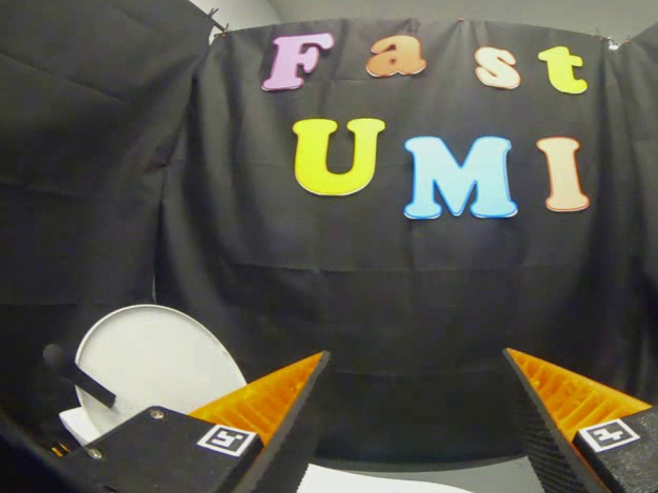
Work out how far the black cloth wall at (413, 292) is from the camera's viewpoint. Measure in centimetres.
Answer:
106.2 cm
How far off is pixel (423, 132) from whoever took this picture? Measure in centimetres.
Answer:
113.7 cm
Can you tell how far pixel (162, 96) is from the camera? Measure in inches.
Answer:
46.2 in
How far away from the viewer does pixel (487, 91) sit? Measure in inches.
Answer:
43.6 in
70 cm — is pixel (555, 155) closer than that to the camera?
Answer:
no
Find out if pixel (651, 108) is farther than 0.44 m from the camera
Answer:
yes
